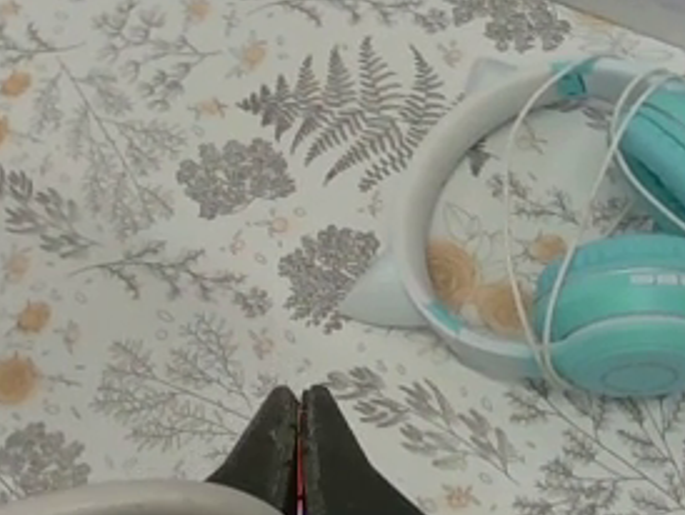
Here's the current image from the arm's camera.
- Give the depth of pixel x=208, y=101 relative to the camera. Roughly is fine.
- The z-distance from the camera to pixel x=208, y=101 is 61 centimetres.
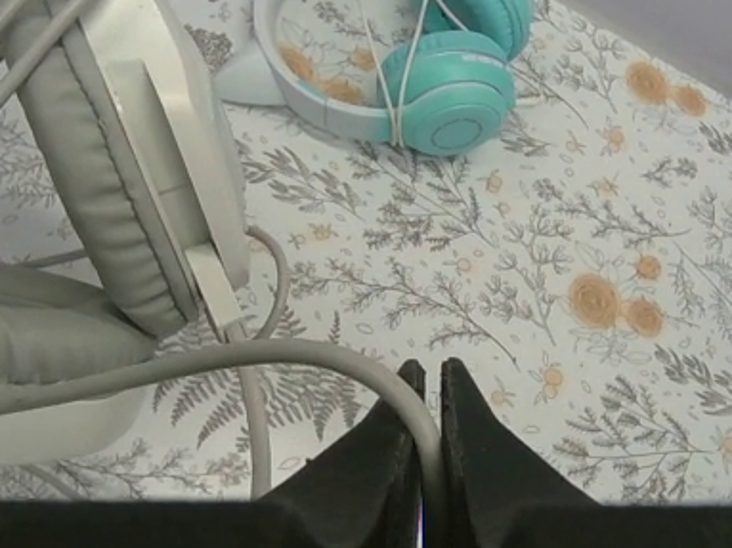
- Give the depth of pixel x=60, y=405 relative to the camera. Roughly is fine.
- The z-distance from the camera to pixel x=60, y=405 is 22 centimetres.
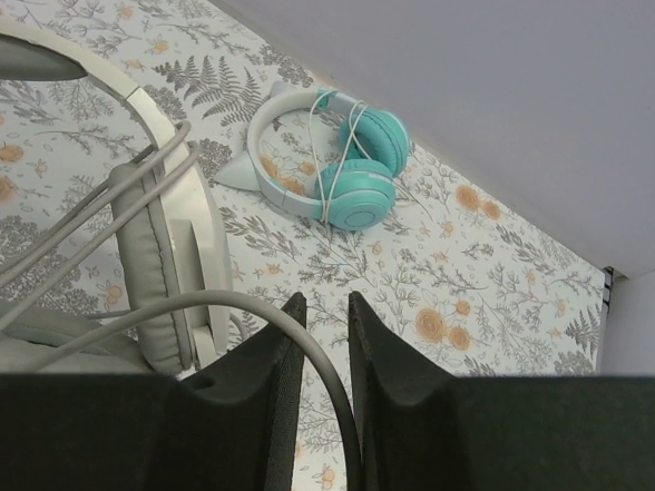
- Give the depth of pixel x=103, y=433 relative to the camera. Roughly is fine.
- The z-distance from the camera to pixel x=103, y=433 is 3 centimetres.
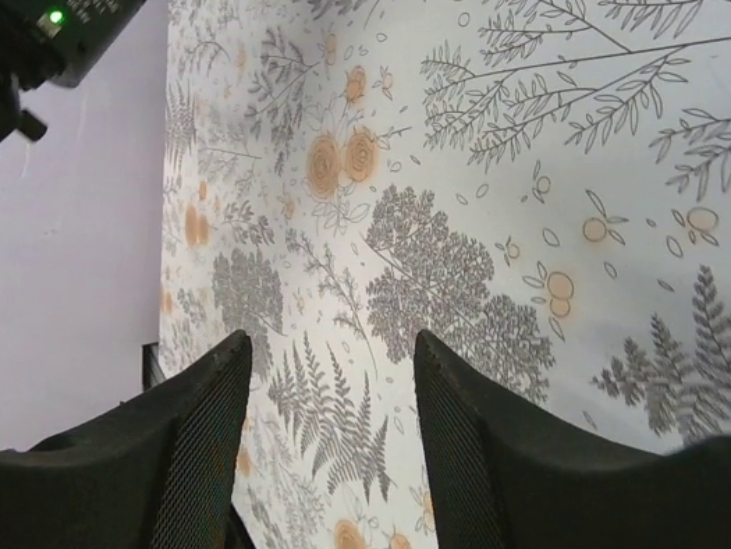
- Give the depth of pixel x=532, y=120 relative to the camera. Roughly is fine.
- The z-distance from the camera to pixel x=532, y=120 is 21 centimetres.
